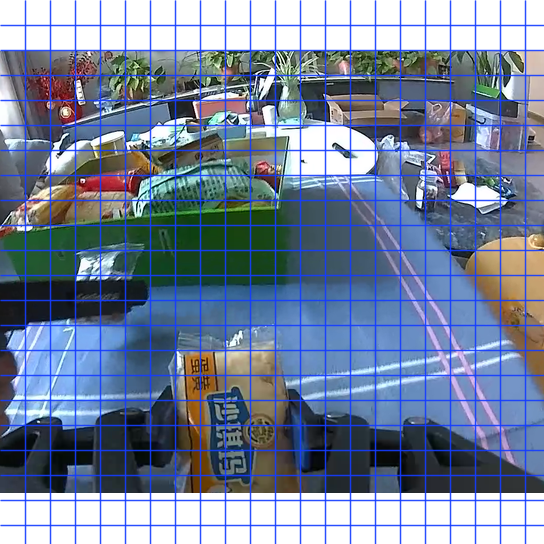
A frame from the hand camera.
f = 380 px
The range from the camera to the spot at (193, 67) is 198 centimeters.
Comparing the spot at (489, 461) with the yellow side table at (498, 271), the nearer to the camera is the spot at (489, 461).
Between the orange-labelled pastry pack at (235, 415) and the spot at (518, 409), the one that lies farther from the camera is the spot at (518, 409).
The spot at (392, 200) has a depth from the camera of 39 centimeters.
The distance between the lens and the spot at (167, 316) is 26 centimeters.
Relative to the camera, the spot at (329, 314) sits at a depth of 25 centimeters.
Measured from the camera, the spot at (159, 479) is 15 centimeters away.
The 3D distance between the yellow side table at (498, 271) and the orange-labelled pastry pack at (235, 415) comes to 46 centimeters.
